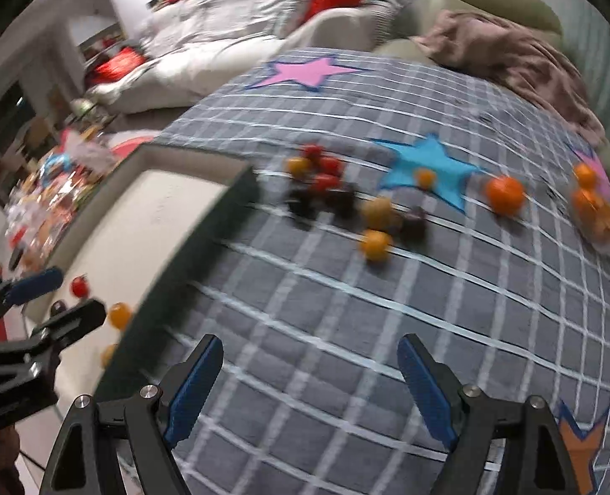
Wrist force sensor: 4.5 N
Query: Which one is deeper in the image, the tray located at (164, 218) or the spot at pixel (249, 291)?
Result: tray located at (164, 218)
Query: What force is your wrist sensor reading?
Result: My wrist force sensor reads 4.5 N.
Query: How far off is the spot at pixel (294, 197) from whoever took this picture, in centimetres? Just the number.
Result: 20.5
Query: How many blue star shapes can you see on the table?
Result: One
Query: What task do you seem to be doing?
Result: I seem to be moving small round tomato-like items between the tabletop and a shallow container.
Query: what depth is the spot at pixel (182, 117) at
Measure in centimetres. Just the number.
Result: 36.4
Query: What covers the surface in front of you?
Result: It is covered by a grey cloth with a pattern of white grid lines.
